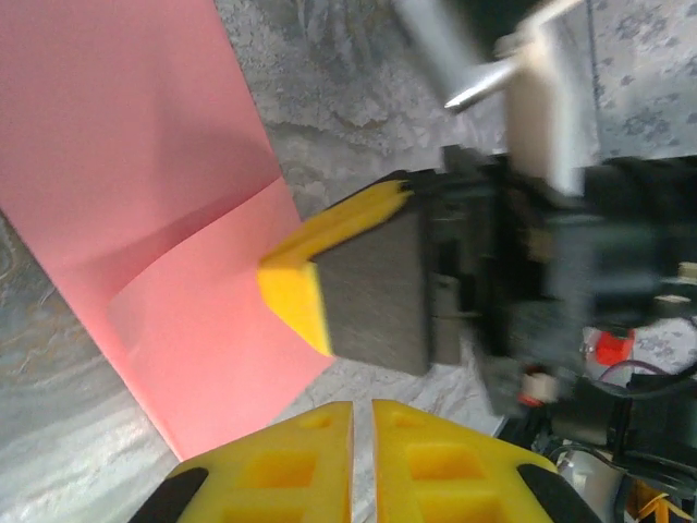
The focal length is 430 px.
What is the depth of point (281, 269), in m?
0.14
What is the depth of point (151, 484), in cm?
16.2
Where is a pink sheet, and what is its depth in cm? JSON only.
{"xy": [134, 142], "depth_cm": 14.9}
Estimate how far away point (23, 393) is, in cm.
13.2
